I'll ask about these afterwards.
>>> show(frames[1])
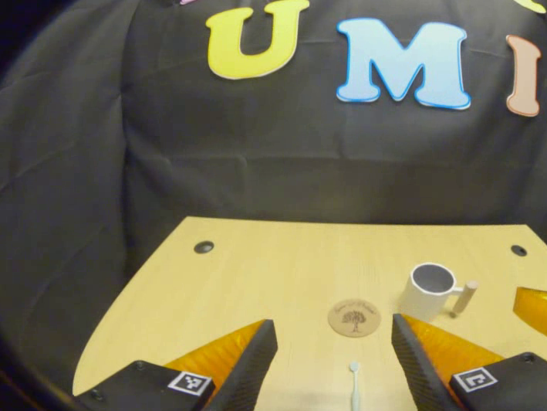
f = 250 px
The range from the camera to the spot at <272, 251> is 53.9 cm.
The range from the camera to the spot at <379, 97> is 48.4 cm.
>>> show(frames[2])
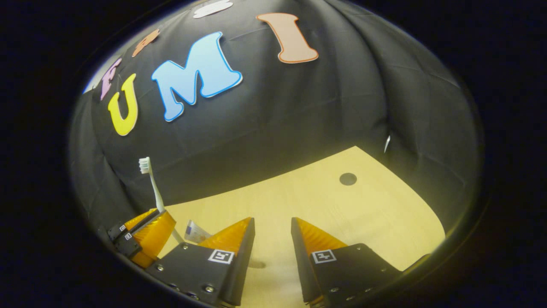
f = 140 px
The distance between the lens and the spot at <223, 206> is 42.2 cm.
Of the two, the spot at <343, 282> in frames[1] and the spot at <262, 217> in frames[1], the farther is the spot at <262, 217> in frames[1].
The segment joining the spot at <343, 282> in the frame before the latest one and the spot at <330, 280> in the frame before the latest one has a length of 2.7 cm.
